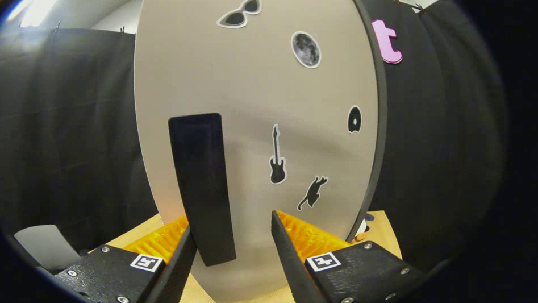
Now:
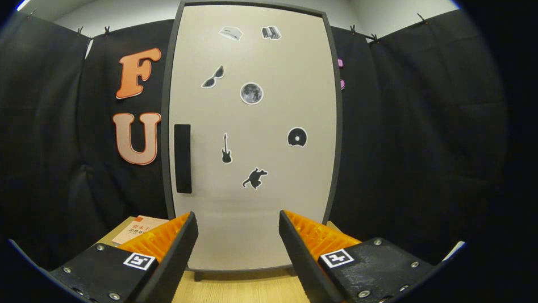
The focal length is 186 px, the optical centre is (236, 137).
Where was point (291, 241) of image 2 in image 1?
on the gripper
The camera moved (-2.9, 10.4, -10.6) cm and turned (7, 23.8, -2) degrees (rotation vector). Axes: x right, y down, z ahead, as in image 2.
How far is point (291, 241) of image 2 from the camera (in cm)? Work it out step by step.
In image 1: it moves with the camera, so can't triangulate
Depth ≈ 10.2 cm
